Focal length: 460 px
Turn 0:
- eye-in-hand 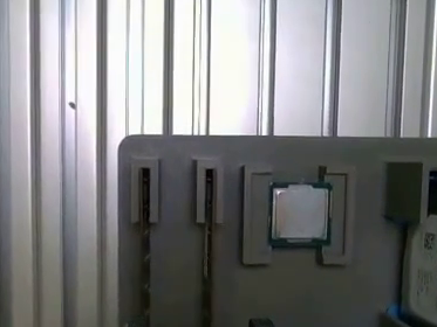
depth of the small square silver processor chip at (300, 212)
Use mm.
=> 270 millimetres
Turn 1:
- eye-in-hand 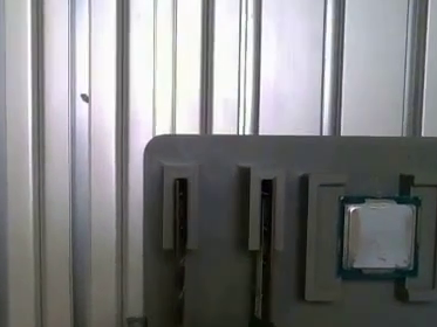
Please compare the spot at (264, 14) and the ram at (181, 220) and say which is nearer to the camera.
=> the ram at (181, 220)
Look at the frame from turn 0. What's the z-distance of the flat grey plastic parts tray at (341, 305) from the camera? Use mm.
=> 284 millimetres
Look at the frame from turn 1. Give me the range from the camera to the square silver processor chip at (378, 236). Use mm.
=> 211 millimetres
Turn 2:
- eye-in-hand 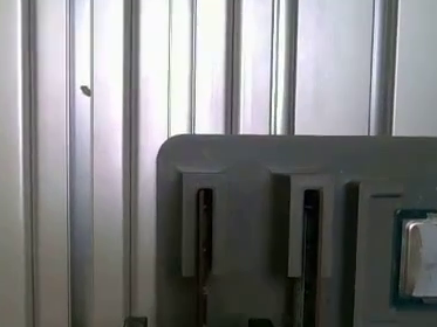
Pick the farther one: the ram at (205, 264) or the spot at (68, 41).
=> the spot at (68, 41)
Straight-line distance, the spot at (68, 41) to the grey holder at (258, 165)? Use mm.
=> 88 millimetres
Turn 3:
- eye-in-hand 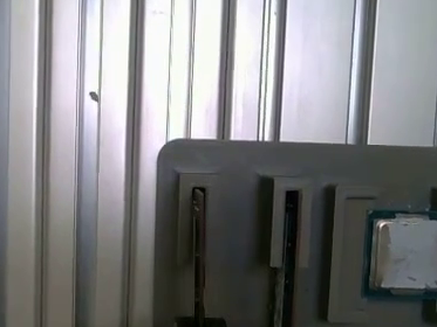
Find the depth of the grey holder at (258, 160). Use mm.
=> 199 millimetres
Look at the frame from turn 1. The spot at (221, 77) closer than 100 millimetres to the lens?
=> no
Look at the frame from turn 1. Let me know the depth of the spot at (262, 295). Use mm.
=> 211 millimetres
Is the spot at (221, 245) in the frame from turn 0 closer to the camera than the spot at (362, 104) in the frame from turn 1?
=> no
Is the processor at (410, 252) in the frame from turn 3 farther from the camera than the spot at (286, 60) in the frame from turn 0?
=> no
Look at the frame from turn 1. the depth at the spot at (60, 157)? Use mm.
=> 214 millimetres
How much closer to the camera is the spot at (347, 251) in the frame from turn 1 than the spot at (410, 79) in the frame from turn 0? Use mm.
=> 90 millimetres
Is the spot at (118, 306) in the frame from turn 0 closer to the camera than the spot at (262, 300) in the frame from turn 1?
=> no
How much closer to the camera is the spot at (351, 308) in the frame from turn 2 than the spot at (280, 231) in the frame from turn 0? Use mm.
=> 92 millimetres
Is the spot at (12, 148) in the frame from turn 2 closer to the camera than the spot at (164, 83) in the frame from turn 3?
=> yes
